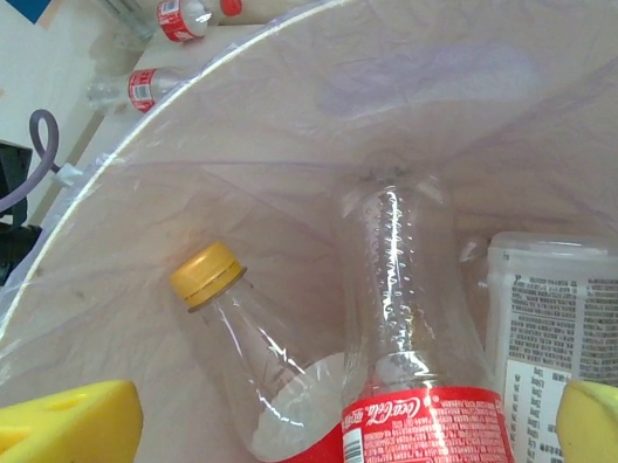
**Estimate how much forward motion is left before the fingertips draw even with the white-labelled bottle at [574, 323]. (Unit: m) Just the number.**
0.069

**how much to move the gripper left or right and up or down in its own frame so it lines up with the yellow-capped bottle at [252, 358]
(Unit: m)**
left: 0.044 / down: 0.072

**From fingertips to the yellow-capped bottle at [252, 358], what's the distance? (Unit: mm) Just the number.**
128

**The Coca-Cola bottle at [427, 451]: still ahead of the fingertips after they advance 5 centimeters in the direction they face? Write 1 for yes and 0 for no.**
0

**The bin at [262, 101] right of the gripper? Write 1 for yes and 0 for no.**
0

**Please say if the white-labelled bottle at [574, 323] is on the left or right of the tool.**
right

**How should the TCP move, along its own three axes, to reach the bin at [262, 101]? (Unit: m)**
left: 0.036 / up: 0.038 / forward: 0.127

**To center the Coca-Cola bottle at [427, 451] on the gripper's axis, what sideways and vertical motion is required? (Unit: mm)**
right: 26 / down: 56

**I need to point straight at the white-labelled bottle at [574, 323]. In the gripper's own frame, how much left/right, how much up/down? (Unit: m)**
right: 0.083 / down: 0.031

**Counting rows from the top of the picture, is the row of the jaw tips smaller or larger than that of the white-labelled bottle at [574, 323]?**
larger

